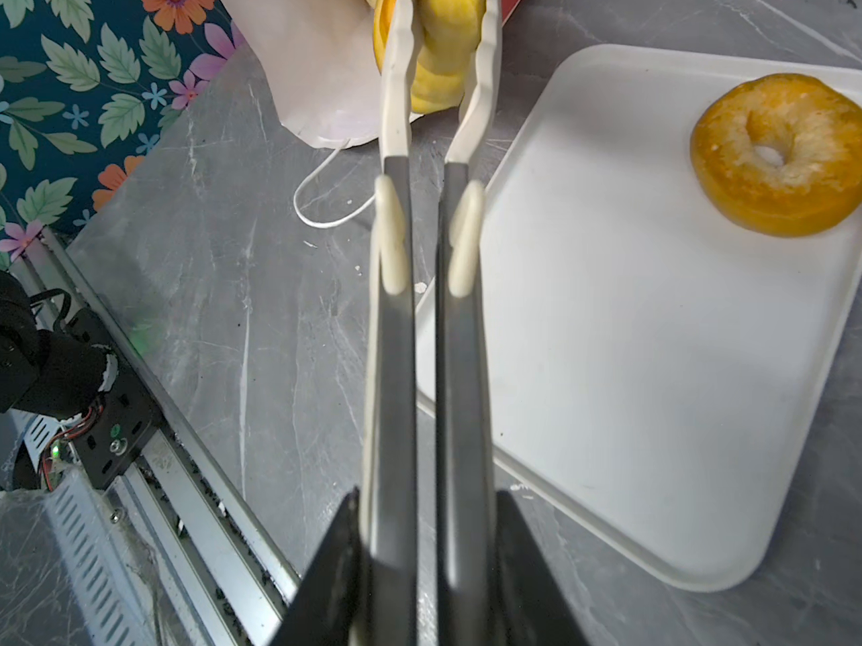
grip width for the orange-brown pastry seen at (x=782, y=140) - 94 mm.
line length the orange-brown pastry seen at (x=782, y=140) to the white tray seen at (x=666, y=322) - 125 mm.
